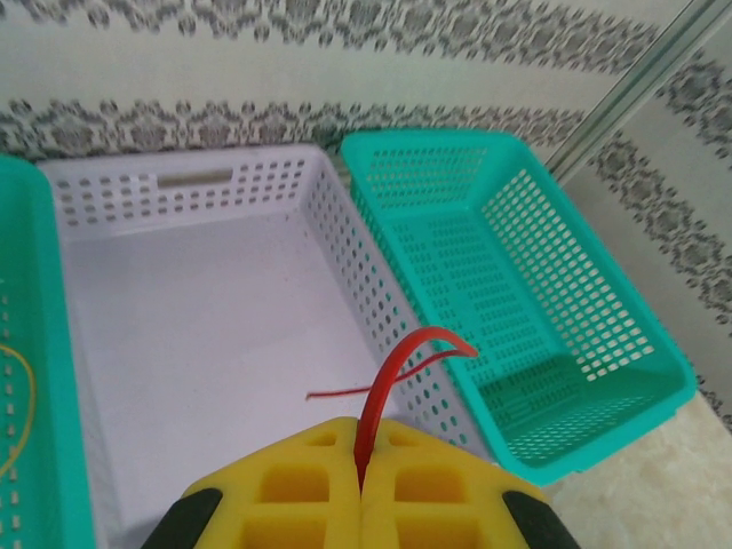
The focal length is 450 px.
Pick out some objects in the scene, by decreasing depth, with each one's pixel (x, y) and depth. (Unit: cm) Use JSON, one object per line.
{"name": "teal plastic basket", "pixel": [573, 366], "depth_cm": 51.1}
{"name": "white plastic basket", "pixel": [207, 293], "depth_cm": 41.5}
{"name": "teal plastic basket", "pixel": [45, 501], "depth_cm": 28.2}

